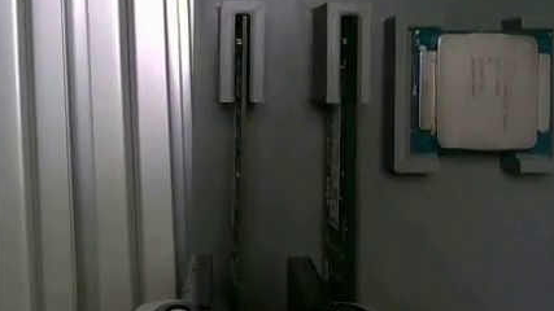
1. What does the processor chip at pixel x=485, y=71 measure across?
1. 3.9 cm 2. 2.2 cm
1
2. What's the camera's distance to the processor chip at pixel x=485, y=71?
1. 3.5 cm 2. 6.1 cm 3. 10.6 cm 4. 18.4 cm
4
